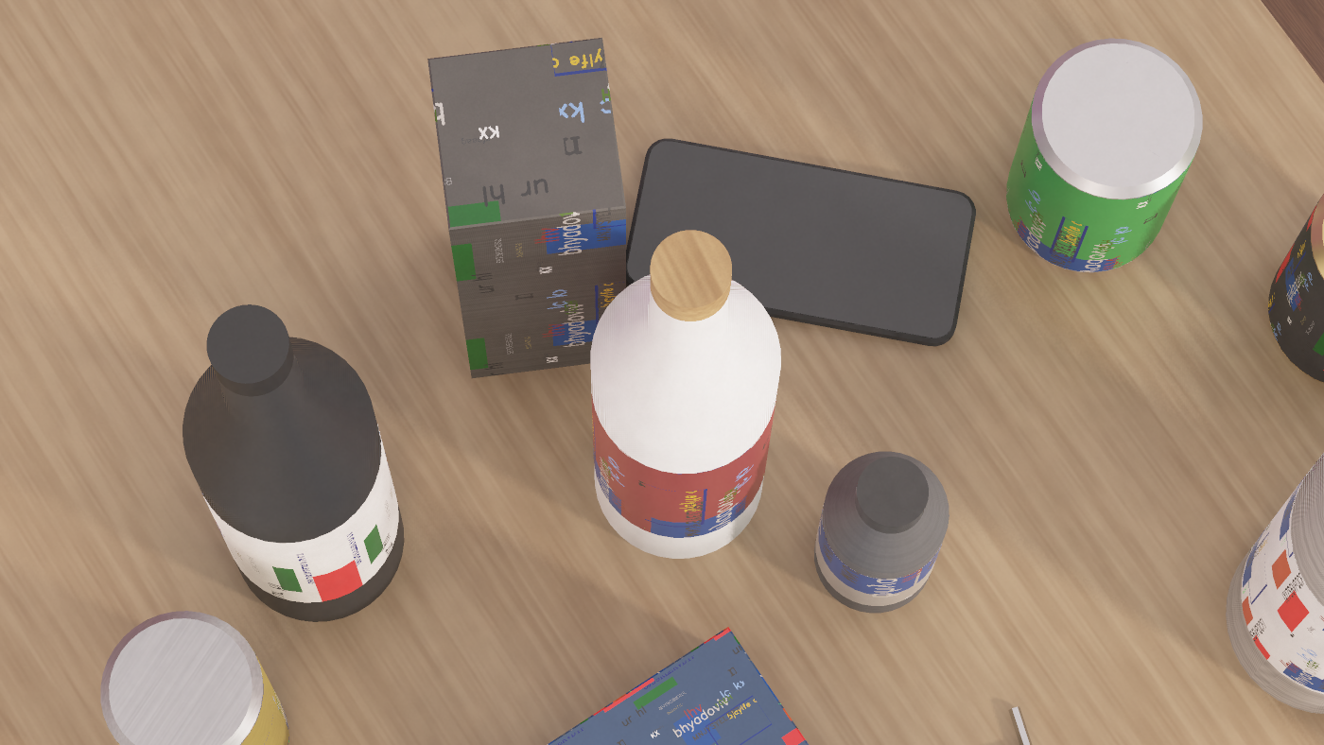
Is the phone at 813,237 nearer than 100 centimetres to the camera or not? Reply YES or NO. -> NO
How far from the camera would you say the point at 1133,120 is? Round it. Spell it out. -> One hundred forty-seven centimetres
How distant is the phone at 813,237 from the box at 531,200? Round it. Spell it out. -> Twenty-four centimetres
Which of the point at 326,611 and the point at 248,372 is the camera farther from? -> The point at 326,611
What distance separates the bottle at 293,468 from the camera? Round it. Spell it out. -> One hundred thirty-one centimetres
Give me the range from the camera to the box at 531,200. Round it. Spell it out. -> One hundred thirty-five centimetres
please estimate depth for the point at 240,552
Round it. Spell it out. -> One hundred forty-two centimetres
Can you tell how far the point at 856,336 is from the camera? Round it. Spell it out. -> One hundred fifty-six centimetres
